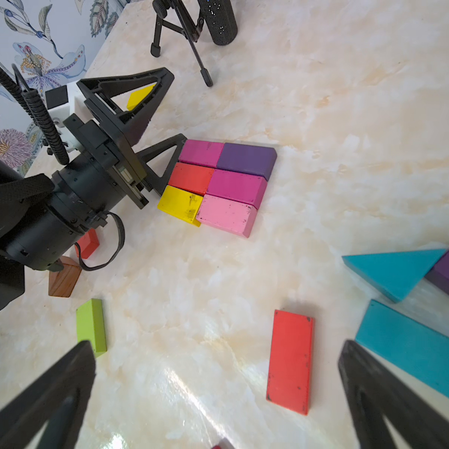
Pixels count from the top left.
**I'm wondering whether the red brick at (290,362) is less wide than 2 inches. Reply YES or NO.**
YES

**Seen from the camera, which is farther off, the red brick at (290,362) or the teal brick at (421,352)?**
the red brick

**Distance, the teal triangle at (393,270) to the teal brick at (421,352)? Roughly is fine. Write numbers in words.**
two inches

